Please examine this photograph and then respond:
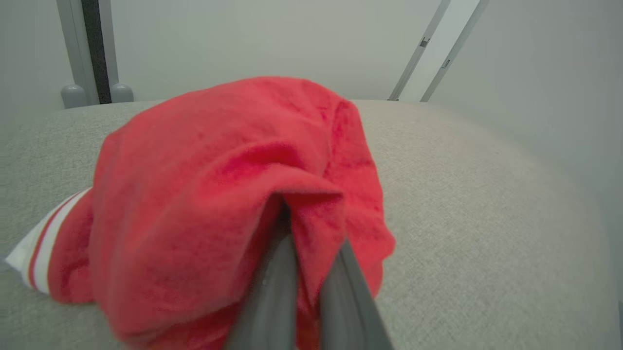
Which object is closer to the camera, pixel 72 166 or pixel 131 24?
pixel 72 166

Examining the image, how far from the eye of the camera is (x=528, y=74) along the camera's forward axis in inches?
30.73

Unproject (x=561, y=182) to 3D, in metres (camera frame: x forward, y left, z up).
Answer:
(0.463, -0.518, -0.019)

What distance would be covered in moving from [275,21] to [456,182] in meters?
0.556

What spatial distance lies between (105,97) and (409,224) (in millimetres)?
619

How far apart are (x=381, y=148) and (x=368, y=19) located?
2.113 ft

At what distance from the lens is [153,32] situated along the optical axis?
459 mm

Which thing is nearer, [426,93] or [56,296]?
[56,296]

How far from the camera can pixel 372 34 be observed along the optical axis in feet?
2.638

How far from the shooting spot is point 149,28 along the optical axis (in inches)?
17.75

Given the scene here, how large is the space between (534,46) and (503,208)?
2.749 feet

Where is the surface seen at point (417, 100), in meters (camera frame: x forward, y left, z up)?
(1.157, -0.529, 0.356)

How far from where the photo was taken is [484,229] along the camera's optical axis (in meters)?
0.240

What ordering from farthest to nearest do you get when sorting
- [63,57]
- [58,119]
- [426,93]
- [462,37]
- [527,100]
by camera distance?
[426,93] > [462,37] > [527,100] > [63,57] > [58,119]

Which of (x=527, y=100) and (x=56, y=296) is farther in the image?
(x=527, y=100)

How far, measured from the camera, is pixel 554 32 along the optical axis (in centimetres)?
70.1

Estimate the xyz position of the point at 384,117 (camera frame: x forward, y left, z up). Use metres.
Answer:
(0.410, -0.129, 0.095)

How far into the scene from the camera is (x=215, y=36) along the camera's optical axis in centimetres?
53.0

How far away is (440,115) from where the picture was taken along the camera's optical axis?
52.8 centimetres

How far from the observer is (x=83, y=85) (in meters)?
0.444

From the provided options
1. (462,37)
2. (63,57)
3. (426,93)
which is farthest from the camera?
(426,93)

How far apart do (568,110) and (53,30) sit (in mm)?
1292

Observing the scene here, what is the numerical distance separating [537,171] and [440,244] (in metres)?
0.419
